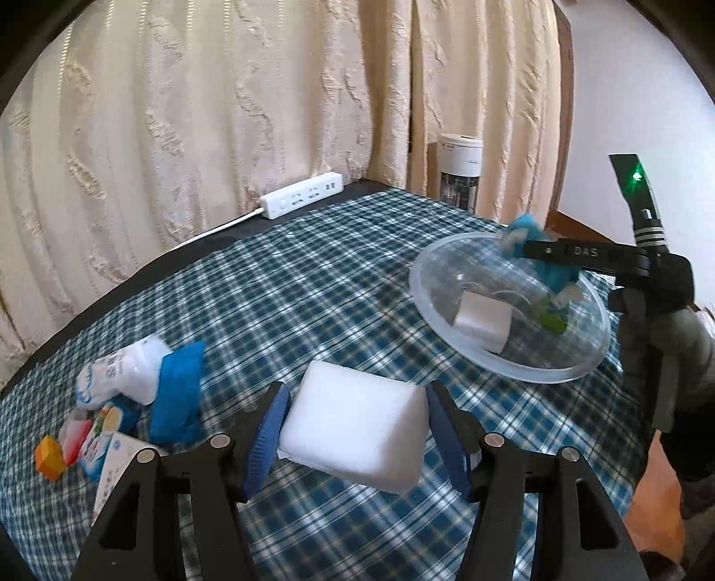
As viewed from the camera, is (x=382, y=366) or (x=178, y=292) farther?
(x=178, y=292)

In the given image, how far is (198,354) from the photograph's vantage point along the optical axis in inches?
9.08

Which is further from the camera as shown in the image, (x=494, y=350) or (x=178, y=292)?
(x=178, y=292)

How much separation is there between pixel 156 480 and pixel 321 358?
192 millimetres

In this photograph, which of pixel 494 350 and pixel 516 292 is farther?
pixel 516 292

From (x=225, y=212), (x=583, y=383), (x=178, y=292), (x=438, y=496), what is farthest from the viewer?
(x=225, y=212)

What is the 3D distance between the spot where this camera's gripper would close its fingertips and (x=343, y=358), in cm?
10.8

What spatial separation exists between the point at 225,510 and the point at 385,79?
26.13 inches

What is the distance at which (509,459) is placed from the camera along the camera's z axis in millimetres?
61

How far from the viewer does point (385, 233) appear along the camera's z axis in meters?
0.40

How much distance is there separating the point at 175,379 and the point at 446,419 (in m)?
0.23

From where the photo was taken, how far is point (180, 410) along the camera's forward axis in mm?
180

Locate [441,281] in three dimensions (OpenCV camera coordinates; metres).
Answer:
(0.094, -0.037, 0.307)

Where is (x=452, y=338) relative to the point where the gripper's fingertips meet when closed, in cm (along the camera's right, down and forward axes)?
(7.2, -1.6, 7.3)

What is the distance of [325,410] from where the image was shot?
10.4 centimetres

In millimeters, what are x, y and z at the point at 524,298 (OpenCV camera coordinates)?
(190, -17, 278)

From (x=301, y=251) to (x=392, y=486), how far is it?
1.130ft

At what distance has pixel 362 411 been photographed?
0.343 feet

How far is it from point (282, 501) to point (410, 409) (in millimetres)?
123

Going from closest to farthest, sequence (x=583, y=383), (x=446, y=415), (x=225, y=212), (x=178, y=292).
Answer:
(x=446, y=415)
(x=583, y=383)
(x=178, y=292)
(x=225, y=212)

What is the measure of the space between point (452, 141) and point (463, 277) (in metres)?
0.45

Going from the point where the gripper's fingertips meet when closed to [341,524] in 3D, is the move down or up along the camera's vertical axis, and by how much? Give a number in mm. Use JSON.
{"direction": "down", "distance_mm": 100}

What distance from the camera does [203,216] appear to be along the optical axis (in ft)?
1.41

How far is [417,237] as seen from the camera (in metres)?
0.38

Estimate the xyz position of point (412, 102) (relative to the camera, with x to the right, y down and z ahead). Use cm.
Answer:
(12.2, -49.0, 49.3)

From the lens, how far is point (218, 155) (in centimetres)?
38.1

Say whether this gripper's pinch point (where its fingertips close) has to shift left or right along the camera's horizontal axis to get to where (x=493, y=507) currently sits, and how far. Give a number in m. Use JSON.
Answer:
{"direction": "right", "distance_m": 0.030}
